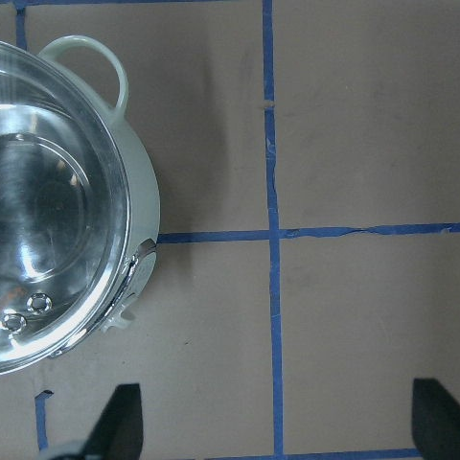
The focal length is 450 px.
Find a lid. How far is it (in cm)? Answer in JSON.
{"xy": [11, 120], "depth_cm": 39.2}
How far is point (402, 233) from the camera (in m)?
0.457
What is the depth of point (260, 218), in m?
0.453
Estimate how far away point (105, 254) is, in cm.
32.5
